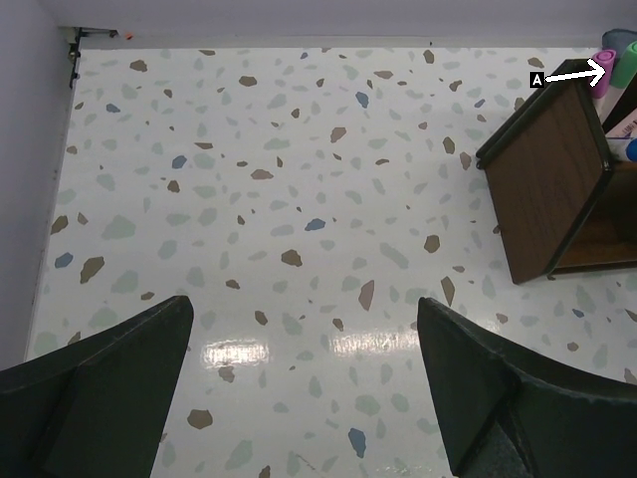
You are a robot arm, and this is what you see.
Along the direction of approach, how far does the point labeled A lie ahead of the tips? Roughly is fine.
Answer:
About 166mm
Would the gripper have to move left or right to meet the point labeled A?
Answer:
Right
